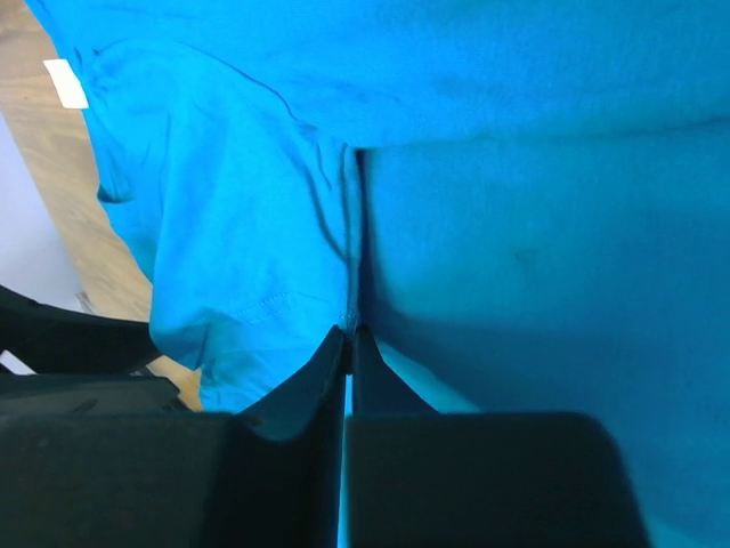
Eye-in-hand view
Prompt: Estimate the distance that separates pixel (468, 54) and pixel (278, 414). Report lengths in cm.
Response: 7.8 centimetres

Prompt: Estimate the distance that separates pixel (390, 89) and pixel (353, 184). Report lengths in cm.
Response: 2.9 centimetres

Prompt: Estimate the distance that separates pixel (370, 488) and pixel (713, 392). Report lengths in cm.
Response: 8.9 centimetres

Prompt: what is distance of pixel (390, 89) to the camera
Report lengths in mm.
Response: 105 millimetres

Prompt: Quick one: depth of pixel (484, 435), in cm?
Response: 3.3 centimetres

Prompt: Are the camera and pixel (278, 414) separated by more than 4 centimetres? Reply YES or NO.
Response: YES

